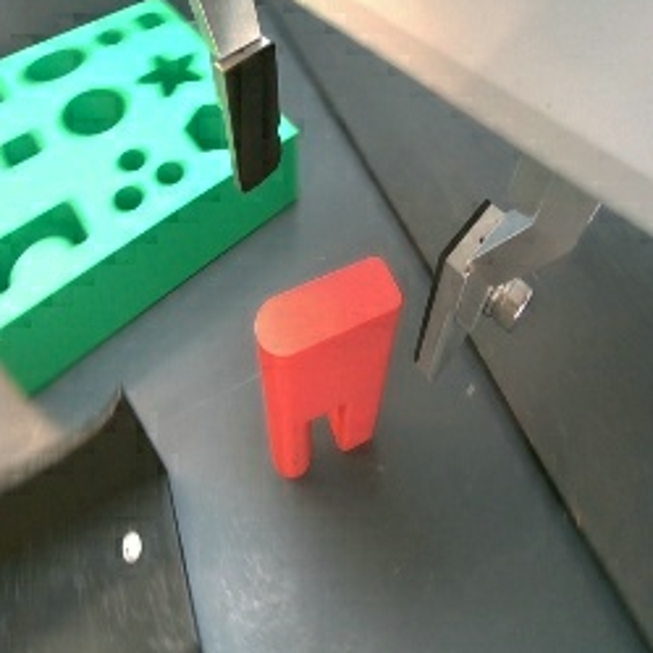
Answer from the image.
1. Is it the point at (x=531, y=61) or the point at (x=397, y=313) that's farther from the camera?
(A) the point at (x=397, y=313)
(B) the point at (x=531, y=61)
A
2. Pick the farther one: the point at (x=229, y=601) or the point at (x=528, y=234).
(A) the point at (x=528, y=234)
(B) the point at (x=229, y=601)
B
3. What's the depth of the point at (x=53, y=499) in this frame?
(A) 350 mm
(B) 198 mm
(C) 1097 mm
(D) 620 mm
B
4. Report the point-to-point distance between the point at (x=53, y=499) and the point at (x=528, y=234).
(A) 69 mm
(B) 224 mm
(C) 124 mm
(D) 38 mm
B
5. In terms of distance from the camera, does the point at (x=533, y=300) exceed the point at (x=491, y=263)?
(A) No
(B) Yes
B
